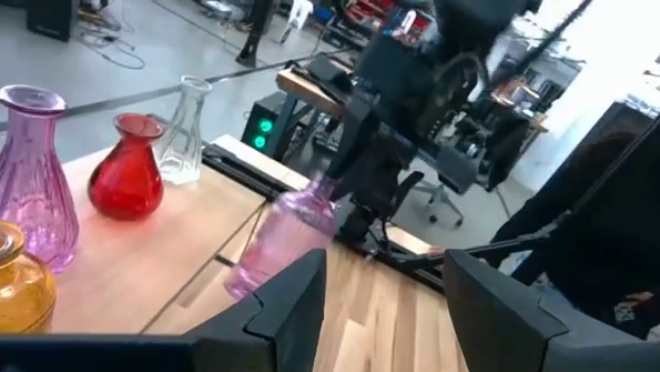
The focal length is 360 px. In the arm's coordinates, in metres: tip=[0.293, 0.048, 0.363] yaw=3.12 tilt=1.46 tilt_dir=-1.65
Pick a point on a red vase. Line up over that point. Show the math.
Red vase: at (124, 181)
Spot straight below the gripper: below the picture
Error right in the picture ≈ -0.186 m
Error up in the picture ≈ 0.235 m
Picture right, in the arm's axes = (cos(yaw), sin(yaw)) = (cos(3.12), sin(3.12)) = (-1.000, 0.022)
Picture up, in the arm's axes = (-sin(yaw), cos(yaw)) = (-0.022, -1.000)
Move = error right * picture right + error up * picture up = -0.186 * (-1.000, 0.022) + 0.235 * (-0.022, -1.000) = (0.181, -0.239) m
New position = tip + move = (0.293, 0.048) + (0.181, -0.239) = (0.474, -0.191) m
Distance to move = sqrt(0.181^2 + (-0.239)^2) = 0.300 m
Lined up already (within 0.02 m)? 0.300 >= 0.02, so no
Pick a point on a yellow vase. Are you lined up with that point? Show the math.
Yellow vase: at (28, 290)
Spot straight below the gripper: below the picture
Error right in the picture ≈ -0.138 m
Error up in the picture ≈ 0.054 m
Picture right, in the arm's axes = (cos(yaw), sin(yaw)) = (cos(3.12), sin(3.12)) = (-1.000, 0.022)
Picture up, in the arm's axes = (-sin(yaw), cos(yaw)) = (-0.022, -1.000)
Move = error right * picture right + error up * picture up = -0.138 * (-1.000, 0.022) + 0.054 * (-0.022, -1.000) = (0.137, -0.057) m
New position = tip + move = (0.293, 0.048) + (0.137, -0.057) = (0.430, -0.009) m
Distance to move = sqrt(0.137^2 + (-0.057)^2) = 0.148 m
Lined up (within 0.02 m)? 0.148 >= 0.02, so no
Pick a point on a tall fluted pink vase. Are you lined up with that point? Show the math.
Tall fluted pink vase: at (36, 194)
Spot straight below the gripper: below the picture
Error right in the picture ≈ -0.204 m
Error up in the picture ≈ 0.149 m
Picture right, in the arm's axes = (cos(yaw), sin(yaw)) = (cos(3.12), sin(3.12)) = (-1.000, 0.022)
Picture up, in the arm's axes = (-sin(yaw), cos(yaw)) = (-0.022, -1.000)
Move = error right * picture right + error up * picture up = -0.204 * (-1.000, 0.022) + 0.149 * (-0.022, -1.000) = (0.201, -0.153) m
New position = tip + move = (0.293, 0.048) + (0.201, -0.153) = (0.494, -0.105) m
Distance to move = sqrt(0.201^2 + (-0.153)^2) = 0.253 m
Lined up (within 0.02 m)? 0.253 >= 0.02, so no
